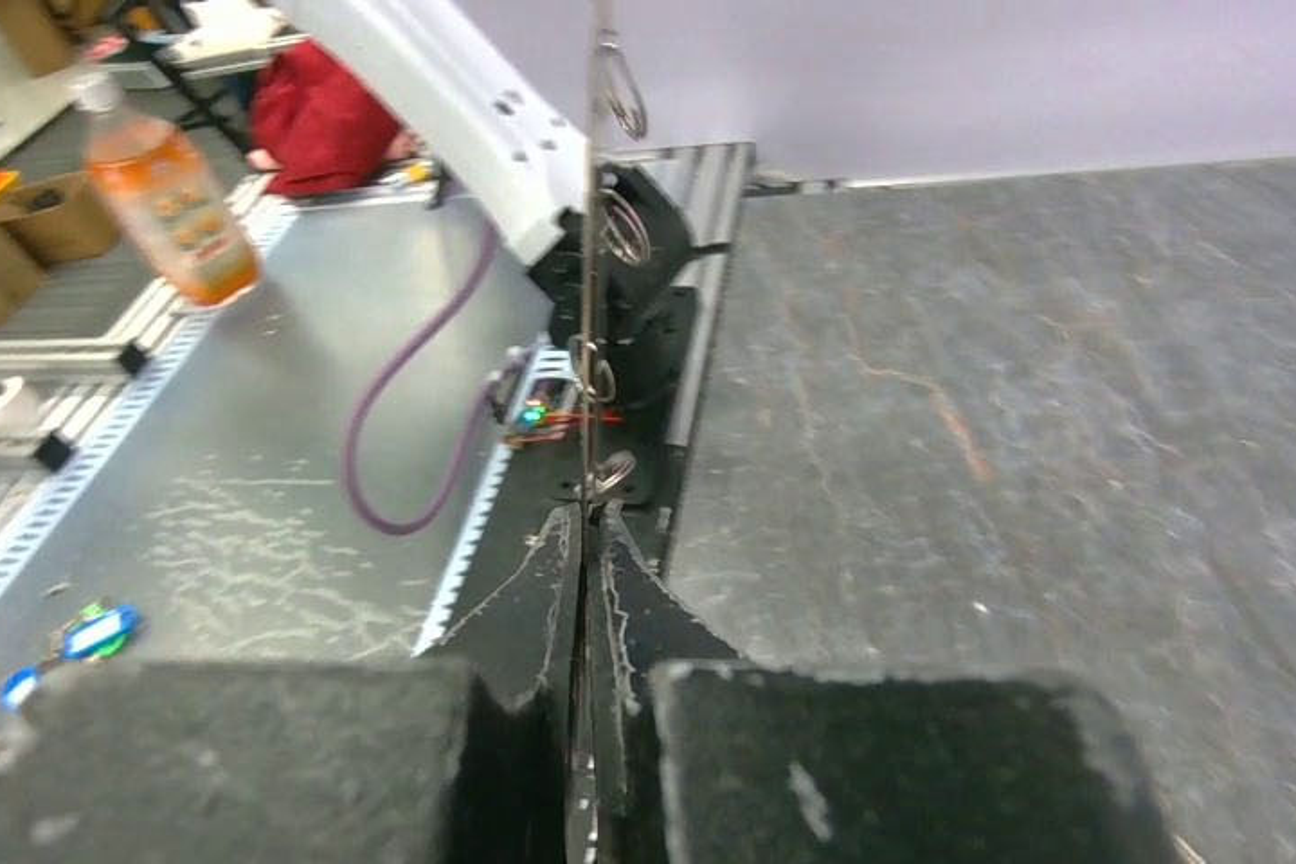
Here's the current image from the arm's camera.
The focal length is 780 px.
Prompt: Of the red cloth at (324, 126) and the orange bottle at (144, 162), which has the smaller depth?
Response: The orange bottle

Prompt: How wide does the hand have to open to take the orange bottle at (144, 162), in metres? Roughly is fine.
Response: 0.08 m

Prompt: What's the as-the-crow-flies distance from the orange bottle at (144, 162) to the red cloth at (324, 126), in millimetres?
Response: 229 mm

